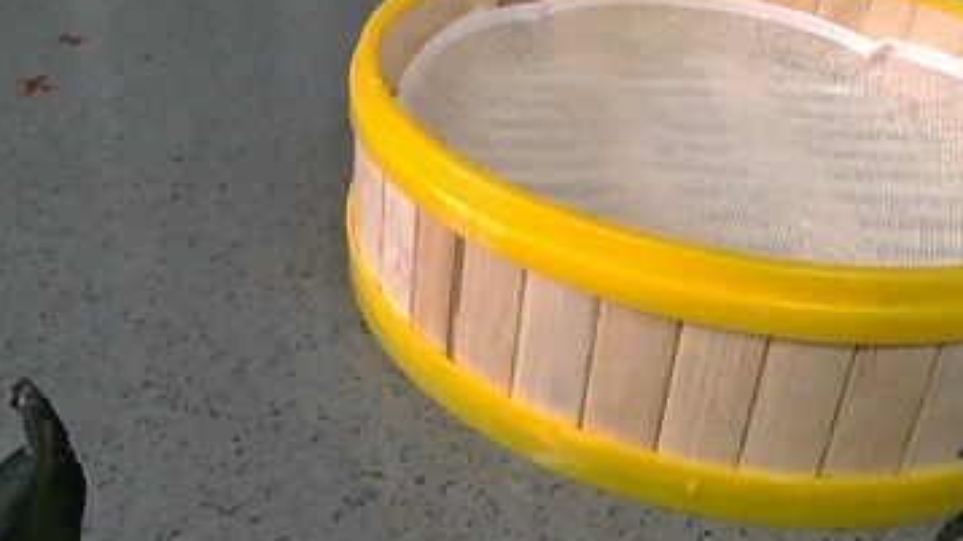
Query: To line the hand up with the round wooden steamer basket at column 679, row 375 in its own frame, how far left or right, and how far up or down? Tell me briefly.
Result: It's 4.5 centimeters right and 6.7 centimeters down.
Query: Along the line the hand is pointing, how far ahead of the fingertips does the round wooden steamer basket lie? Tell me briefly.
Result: About 10.2 centimeters along the axis.
